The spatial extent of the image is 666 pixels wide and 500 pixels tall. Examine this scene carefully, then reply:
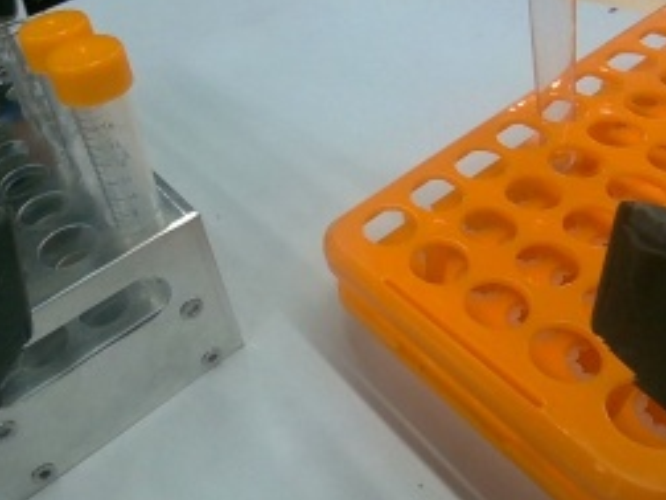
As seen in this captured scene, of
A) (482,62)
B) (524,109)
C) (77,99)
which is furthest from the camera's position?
(482,62)

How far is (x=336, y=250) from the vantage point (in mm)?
194

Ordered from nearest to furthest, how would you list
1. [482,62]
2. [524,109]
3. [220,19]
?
[524,109]
[482,62]
[220,19]

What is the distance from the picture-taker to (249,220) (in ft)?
0.92

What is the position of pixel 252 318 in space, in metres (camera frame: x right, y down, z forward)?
(-0.034, 0.028, 0.238)

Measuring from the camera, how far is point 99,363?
18.2cm

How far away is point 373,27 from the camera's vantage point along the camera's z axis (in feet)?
1.31

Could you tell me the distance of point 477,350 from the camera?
0.16 m

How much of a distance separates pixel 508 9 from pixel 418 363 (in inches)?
11.65

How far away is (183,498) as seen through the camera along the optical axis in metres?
0.19

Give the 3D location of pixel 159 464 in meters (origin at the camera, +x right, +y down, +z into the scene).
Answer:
(-0.061, 0.075, 0.198)

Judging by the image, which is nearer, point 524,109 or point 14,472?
point 14,472

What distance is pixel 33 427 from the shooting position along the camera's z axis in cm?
17.6

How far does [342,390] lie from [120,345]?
0.265 feet

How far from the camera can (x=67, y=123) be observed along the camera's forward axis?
15.8cm

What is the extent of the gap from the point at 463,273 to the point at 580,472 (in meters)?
0.06

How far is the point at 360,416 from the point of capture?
0.20 meters

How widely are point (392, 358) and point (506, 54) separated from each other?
8.87 inches

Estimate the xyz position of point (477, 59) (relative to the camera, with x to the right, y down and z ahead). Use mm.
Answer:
(86, -116, 356)

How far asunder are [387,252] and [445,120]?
153mm

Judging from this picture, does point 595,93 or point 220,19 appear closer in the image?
point 595,93

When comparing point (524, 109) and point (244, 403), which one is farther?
point (524, 109)
